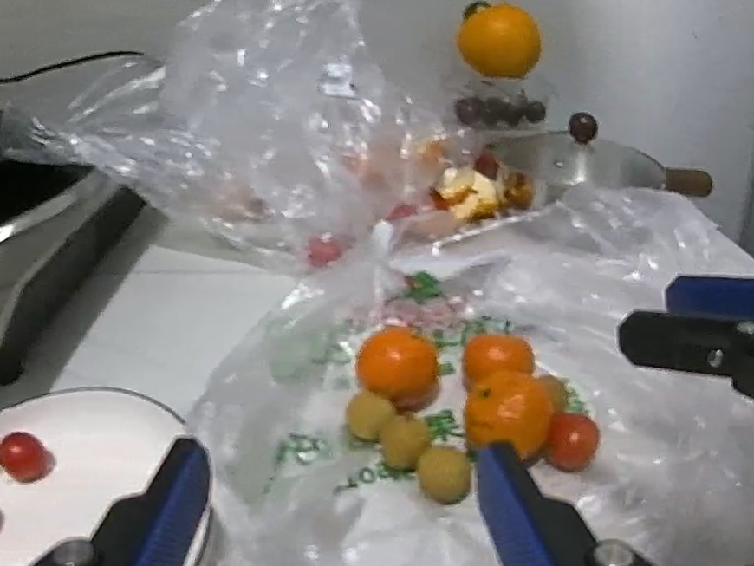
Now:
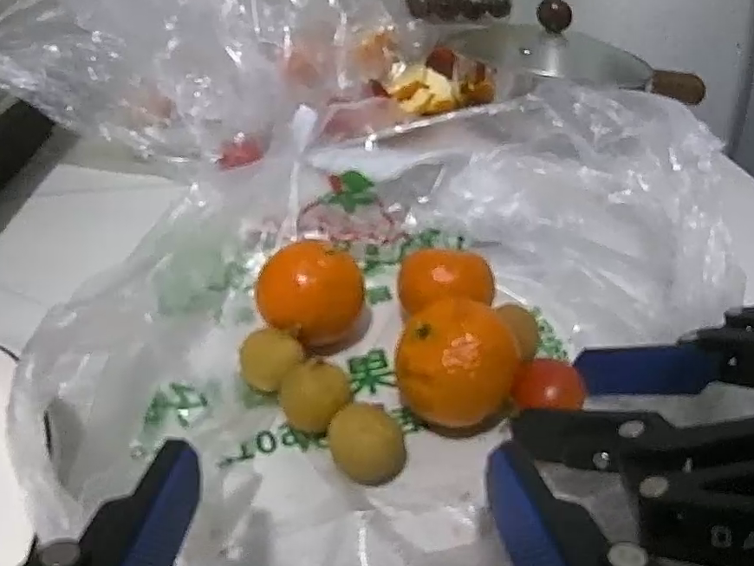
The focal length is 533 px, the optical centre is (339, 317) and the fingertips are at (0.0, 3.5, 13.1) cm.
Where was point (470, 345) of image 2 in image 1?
[519, 401]
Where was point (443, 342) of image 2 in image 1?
[499, 400]
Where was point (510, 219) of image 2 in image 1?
[545, 306]
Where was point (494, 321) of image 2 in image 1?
[534, 386]
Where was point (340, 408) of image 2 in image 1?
[425, 449]
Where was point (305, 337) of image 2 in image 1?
[395, 399]
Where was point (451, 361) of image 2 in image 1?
[506, 413]
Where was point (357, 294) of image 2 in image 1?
[433, 368]
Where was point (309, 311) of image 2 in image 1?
[401, 380]
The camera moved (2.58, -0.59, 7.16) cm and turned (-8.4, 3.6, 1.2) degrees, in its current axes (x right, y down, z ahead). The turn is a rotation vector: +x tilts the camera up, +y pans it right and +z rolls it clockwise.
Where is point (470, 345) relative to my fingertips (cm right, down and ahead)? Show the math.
Match in image 1: (519, 401)
Lens distortion: too large to triangulate
Depth by eye ≈ 17.1 cm
Right of the camera = (x - centre x) · depth / focal length = (470 - 339) · 17.1 / 533 = 4.2 cm
Down from the camera = (y - centre y) · depth / focal length = (345 - 317) · 17.1 / 533 = 0.9 cm
From the fingertips = (right, down, depth) - fingertips = (4.2, 0.9, 17.1) - (0.0, 3.5, 13.1) = (4.2, -2.6, 4.0) cm
Would the fingertips close on that exact spot? no
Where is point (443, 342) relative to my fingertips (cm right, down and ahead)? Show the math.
Match in image 1: (499, 400)
Lens distortion: too large to triangulate
Depth by eye ≈ 17.2 cm
Right of the camera = (x - centre x) · depth / focal length = (443 - 339) · 17.2 / 533 = 3.4 cm
Down from the camera = (y - centre y) · depth / focal length = (342 - 317) · 17.2 / 533 = 0.8 cm
From the fingertips = (right, down, depth) - fingertips = (3.4, 0.8, 17.2) - (0.0, 3.5, 13.1) = (3.4, -2.7, 4.1) cm
Would the fingertips close on that exact spot? no
